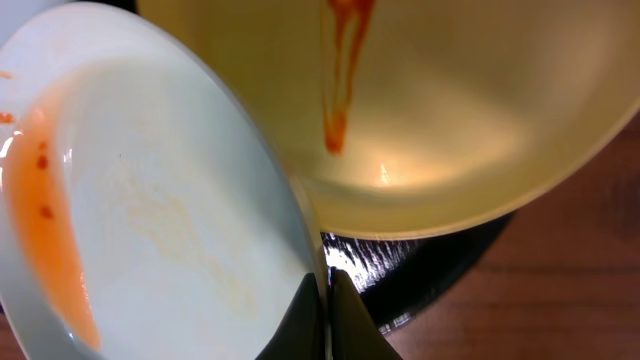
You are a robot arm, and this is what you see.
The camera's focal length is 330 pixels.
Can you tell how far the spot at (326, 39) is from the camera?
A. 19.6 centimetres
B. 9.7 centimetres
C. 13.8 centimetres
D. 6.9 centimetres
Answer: C
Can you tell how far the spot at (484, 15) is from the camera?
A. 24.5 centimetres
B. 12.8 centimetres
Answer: B
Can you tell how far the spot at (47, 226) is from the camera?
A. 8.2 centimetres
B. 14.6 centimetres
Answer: B
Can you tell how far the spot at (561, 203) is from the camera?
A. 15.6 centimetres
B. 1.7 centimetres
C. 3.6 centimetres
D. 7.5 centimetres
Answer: A
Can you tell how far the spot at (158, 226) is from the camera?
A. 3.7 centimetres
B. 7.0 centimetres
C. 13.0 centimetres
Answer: C
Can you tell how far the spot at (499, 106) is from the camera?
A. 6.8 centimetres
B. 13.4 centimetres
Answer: B
